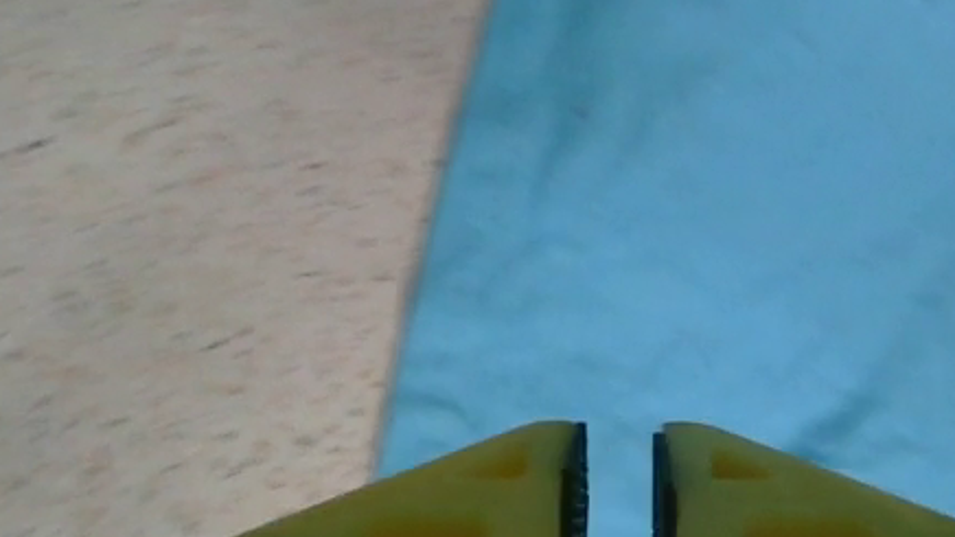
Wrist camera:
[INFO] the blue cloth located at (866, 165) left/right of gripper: Right.
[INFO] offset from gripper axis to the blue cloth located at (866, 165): Right: 11.7 centimetres, then down: 11.7 centimetres.
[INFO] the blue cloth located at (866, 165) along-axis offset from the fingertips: 29.3 centimetres.
